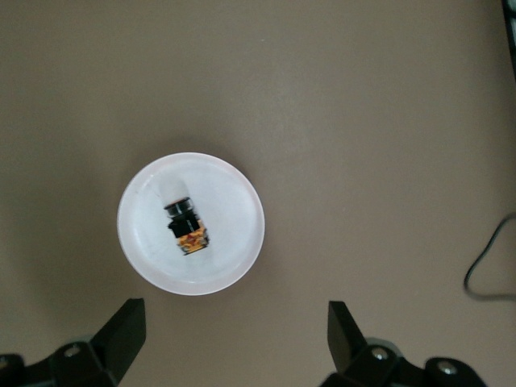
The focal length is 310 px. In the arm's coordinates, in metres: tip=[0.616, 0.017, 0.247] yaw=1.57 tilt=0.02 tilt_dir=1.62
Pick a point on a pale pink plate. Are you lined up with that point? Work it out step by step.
Pale pink plate: at (233, 189)
Going straight down, the gripper lands at: (245, 220)
Offset right in the image ~ -0.014 m
Offset up in the image ~ 0.040 m
Image right, in the arm's axes = (cos(yaw), sin(yaw)) = (cos(1.57), sin(1.57)) = (0.001, 1.000)
Image up, in the arm's axes = (-sin(yaw), cos(yaw)) = (-1.000, 0.001)
Move = offset right * image right + offset up * image up = -0.014 * (0.001, 1.000) + 0.040 * (-1.000, 0.001) = (-0.040, -0.014) m
Target = tip + move = (0.616, 0.017) + (-0.040, -0.014) = (0.576, 0.003) m
Length of the move = sqrt((-0.040)**2 + (-0.014)**2) = 0.042 m
Lined up (within 0.02 m)? 0.042 >= 0.02, so no
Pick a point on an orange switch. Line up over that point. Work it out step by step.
Orange switch: at (185, 225)
Going straight down, the gripper lands at: (245, 220)
Offset right in the image ~ -0.071 m
Offset up in the image ~ -0.001 m
Image right, in the arm's axes = (cos(yaw), sin(yaw)) = (cos(1.57), sin(1.57)) = (0.001, 1.000)
Image up, in the arm's axes = (-sin(yaw), cos(yaw)) = (-1.000, 0.001)
Move = offset right * image right + offset up * image up = -0.071 * (0.001, 1.000) + (-0.001) * (-1.000, 0.001) = (0.001, -0.071) m
Target = tip + move = (0.616, 0.017) + (0.001, -0.071) = (0.617, -0.054) m
Length of the move = sqrt(0.001**2 + (-0.071)**2) = 0.071 m
Already lined up (within 0.02 m)? 0.071 >= 0.02, so no
